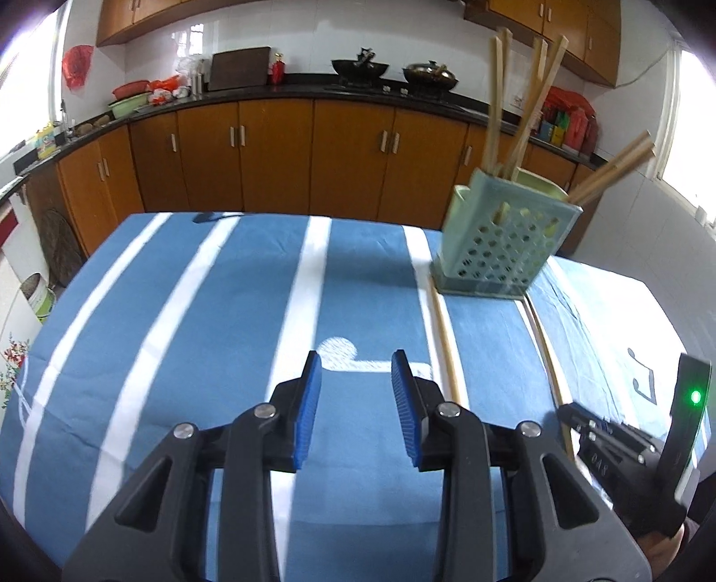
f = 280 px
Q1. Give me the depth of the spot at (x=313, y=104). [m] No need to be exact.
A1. Maybe 1.06m.

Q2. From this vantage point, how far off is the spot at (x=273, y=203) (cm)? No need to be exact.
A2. Estimated at 143cm.

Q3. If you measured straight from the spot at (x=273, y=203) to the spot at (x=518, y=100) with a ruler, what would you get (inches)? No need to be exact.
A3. Best guess: 73in.

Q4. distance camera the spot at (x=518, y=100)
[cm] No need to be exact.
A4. About 137cm from the camera.

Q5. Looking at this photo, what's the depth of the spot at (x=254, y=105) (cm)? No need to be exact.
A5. I'd estimate 103cm.

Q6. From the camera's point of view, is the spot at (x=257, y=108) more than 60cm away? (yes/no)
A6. yes

